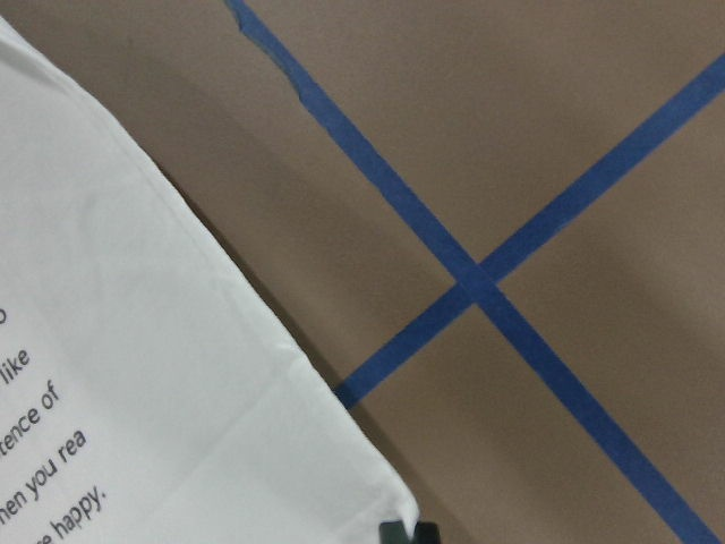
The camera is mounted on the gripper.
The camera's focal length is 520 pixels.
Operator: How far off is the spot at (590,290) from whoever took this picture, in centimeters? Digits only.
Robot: 19.1
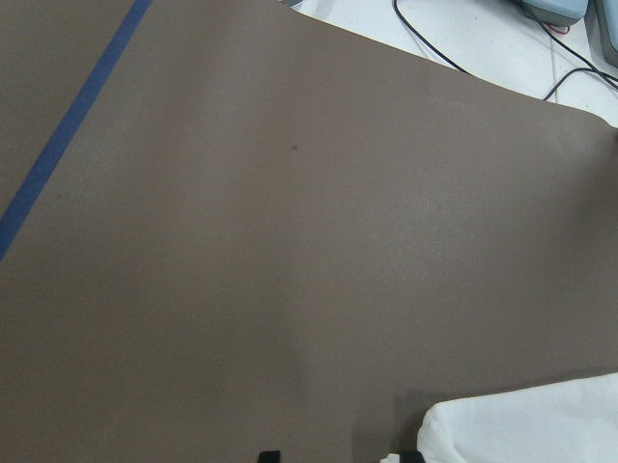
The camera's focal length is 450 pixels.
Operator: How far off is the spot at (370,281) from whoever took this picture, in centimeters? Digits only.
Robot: 24.8
